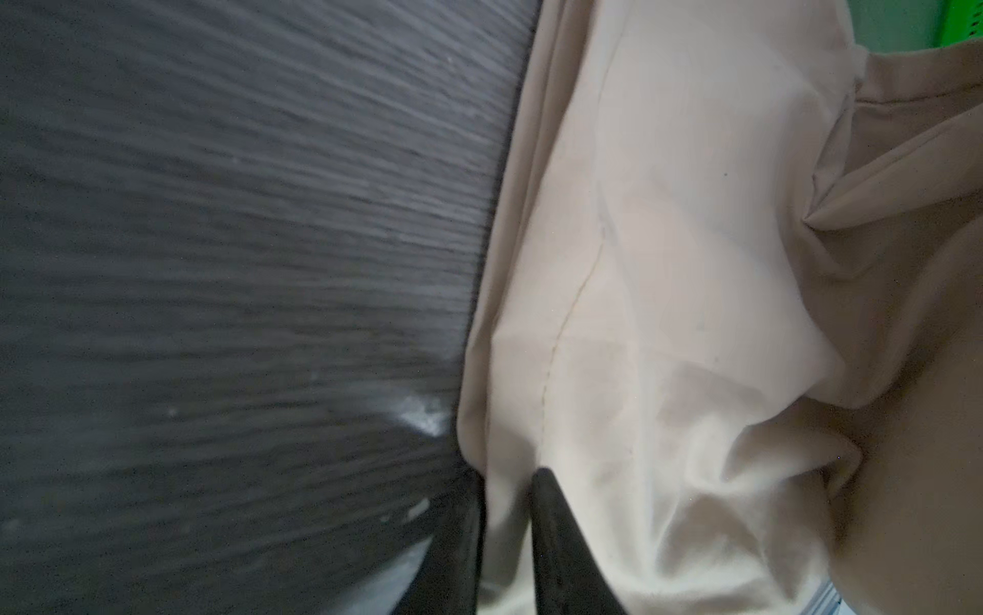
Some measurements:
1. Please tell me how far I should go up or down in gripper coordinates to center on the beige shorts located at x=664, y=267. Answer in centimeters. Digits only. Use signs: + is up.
4.5
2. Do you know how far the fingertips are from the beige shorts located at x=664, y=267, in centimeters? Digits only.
8.2
